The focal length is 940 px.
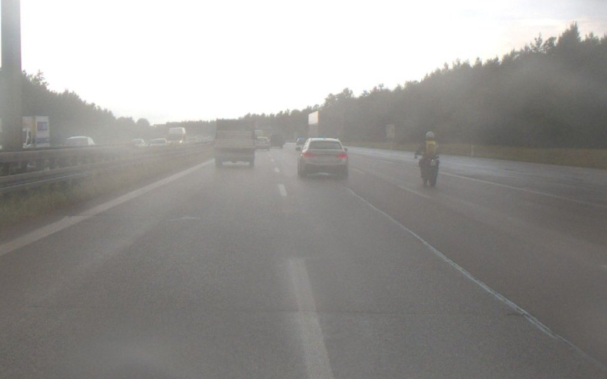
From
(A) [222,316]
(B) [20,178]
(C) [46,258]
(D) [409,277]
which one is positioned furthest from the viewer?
(B) [20,178]

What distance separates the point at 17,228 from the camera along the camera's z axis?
15.9 meters

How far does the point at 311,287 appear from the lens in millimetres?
9915

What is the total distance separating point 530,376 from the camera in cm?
631

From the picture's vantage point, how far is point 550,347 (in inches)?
279

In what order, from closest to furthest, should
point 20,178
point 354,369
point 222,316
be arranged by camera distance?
point 354,369, point 222,316, point 20,178

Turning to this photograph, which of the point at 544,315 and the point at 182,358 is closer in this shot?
the point at 182,358

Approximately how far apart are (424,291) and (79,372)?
439 cm

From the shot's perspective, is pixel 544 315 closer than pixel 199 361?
No

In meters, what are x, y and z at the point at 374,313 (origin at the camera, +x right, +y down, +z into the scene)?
(0.64, 1.07, 8.63)

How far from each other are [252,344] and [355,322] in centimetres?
121

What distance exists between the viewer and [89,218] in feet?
59.5

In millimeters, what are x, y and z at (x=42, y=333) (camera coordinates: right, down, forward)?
(-2059, 1083, 7457)

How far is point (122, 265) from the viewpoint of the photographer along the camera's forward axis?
11.4 meters

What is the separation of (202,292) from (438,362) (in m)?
3.38

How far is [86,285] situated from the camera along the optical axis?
393 inches

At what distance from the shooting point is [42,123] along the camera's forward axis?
58.4m

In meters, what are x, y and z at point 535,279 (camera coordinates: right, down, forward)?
(2.56, 0.95, 10.57)

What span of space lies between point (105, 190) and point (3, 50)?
14.9 ft

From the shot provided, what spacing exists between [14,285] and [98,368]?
3.94 meters

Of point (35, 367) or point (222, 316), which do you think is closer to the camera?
point (35, 367)

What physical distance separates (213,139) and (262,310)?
36631 mm

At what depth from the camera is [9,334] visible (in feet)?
24.6
